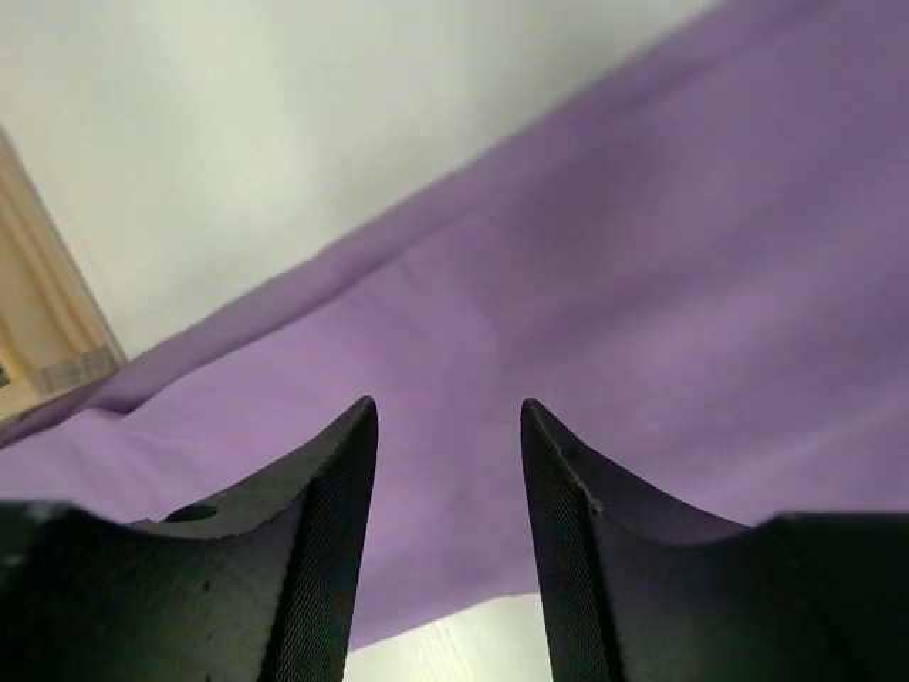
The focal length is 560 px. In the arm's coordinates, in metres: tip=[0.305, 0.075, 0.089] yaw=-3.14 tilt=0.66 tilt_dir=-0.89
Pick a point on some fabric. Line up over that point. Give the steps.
Fabric: at (671, 263)
Where the gripper would land: (526, 331)
Error right in the picture ≈ 0.045 m
Error up in the picture ≈ 0.029 m
Picture right, in the arm's axes = (cos(yaw), sin(yaw)) = (cos(-3.14), sin(-3.14)) = (-1.000, -0.002)
Picture up, in the arm's axes = (-sin(yaw), cos(yaw)) = (0.002, -1.000)
Move = error right × picture right + error up × picture up = 0.045 × (-1.000, -0.002) + 0.029 × (0.002, -1.000) = (-0.045, -0.029) m
Target = tip + move = (0.305, 0.075) + (-0.045, -0.029) = (0.260, 0.046) m
Length of the move = √((-0.045)² + (-0.029)²) = 0.054 m
Lined up before the move (within 0.02 m)? 0.054 ≥ 0.02, so no
